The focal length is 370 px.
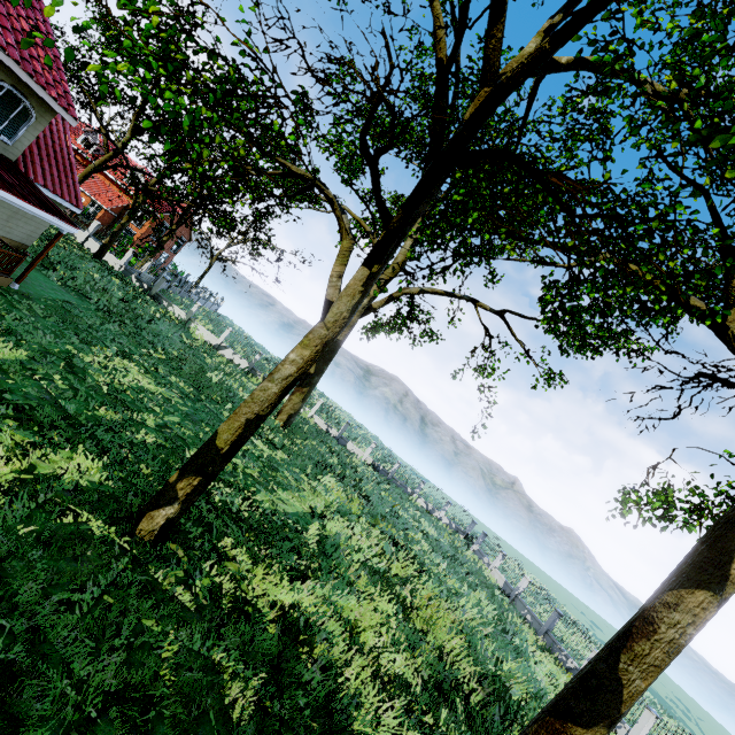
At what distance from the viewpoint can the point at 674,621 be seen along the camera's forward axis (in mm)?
6152

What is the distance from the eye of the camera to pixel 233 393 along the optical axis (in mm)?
21250

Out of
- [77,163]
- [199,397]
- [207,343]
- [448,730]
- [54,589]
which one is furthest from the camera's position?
[77,163]

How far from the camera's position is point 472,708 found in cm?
1038

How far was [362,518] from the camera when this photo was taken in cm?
1902

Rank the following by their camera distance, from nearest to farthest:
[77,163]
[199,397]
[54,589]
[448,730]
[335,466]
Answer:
[54,589] < [448,730] < [199,397] < [335,466] < [77,163]

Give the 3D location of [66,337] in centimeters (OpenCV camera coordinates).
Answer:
(-1084, -109, 1322)

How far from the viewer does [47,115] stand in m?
13.6

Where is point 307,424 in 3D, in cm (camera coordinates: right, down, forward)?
(-486, 458, 2962)

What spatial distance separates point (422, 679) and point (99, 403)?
12019 millimetres

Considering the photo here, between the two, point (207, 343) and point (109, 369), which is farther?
point (207, 343)

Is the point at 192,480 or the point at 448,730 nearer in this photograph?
the point at 192,480

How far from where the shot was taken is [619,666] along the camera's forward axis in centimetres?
631

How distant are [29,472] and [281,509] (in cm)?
787

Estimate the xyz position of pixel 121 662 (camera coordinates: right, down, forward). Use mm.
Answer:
(-3511, 4199, 5238)

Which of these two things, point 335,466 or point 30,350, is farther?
point 335,466

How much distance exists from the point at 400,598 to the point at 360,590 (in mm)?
2723

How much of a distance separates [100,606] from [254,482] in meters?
7.99

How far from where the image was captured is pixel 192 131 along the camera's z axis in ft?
20.0

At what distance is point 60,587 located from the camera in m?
5.60

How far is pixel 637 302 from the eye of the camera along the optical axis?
9805mm

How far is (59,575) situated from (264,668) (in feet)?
12.7

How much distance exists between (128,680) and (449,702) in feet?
26.0
